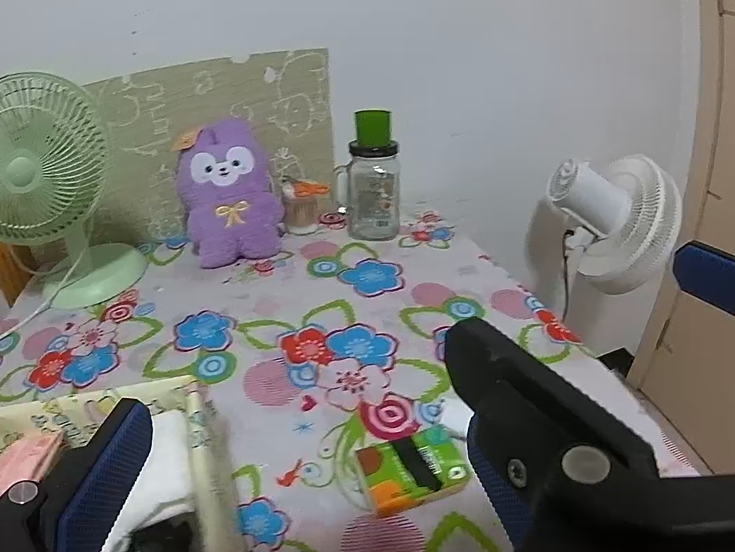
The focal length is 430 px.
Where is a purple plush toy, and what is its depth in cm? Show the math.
Position in the image: (229, 202)
Endpoints: (183, 203), (270, 184)
Span in pixels = sqrt((270 - 183)^2 + (203 - 184)^2) = 89 px
True span: about 12.9 cm
Depth = focal length * true span / span in pixels = 430 * 12.9 / 89 = 62.3 cm
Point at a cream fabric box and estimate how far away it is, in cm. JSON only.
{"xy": [218, 505], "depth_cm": 19.3}
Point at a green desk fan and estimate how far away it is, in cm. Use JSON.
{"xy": [29, 167], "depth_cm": 39.9}
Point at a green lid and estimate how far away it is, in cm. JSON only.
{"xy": [372, 129], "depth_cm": 56.6}
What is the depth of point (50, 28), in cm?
49.9
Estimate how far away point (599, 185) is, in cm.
64.1
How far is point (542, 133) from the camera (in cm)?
75.8
